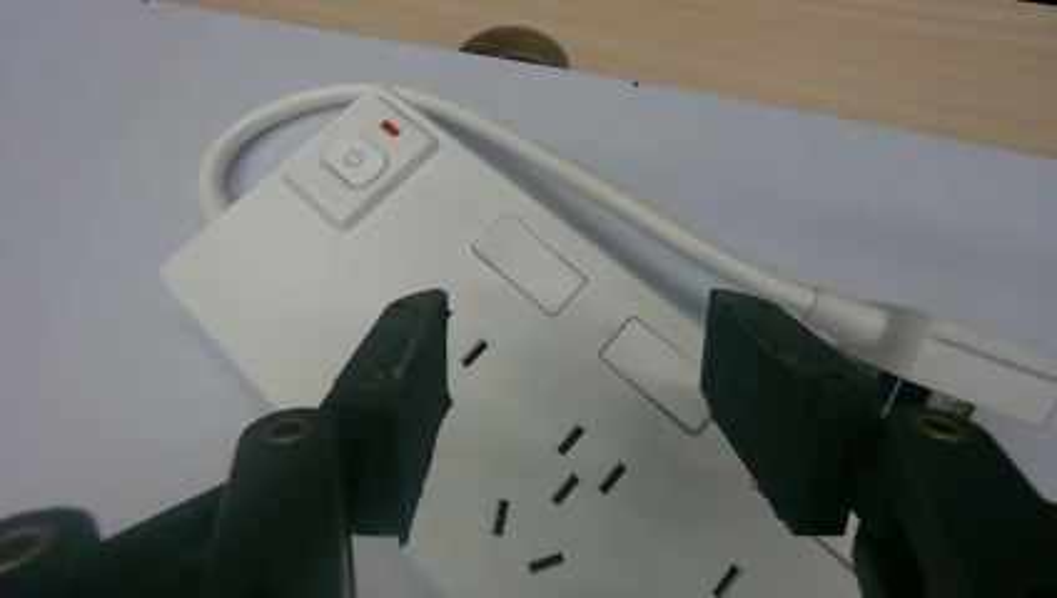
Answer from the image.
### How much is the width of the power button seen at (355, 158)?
1.2cm

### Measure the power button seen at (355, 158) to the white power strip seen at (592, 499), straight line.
11.0cm

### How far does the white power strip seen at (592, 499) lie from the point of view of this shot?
12.1cm

